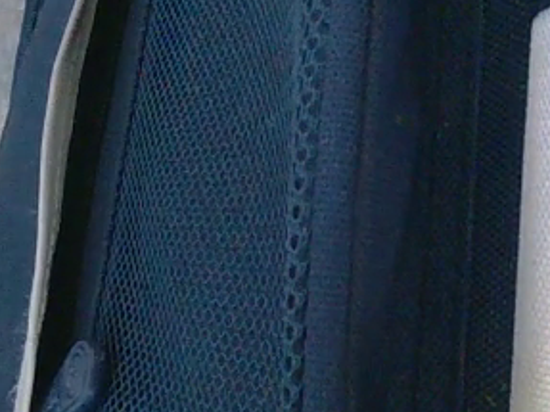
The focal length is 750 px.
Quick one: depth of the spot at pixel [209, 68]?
Roughly 135 mm

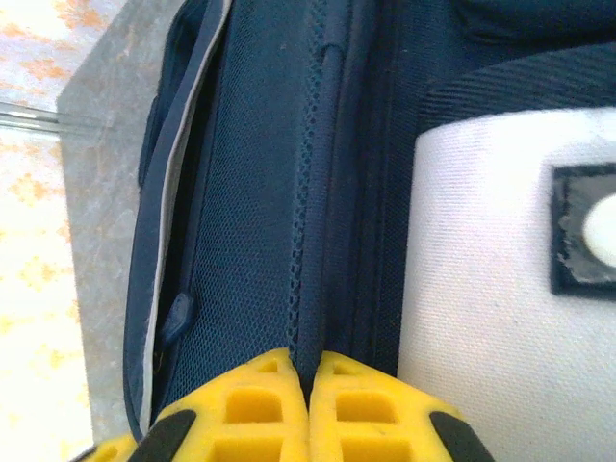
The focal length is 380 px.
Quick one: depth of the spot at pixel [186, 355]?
Roughly 143 mm

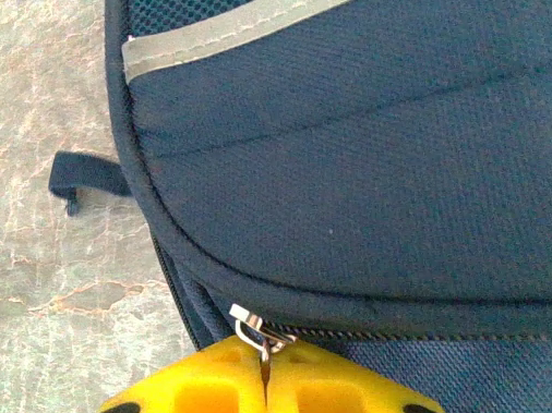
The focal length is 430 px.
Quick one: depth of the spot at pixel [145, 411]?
Roughly 62 mm

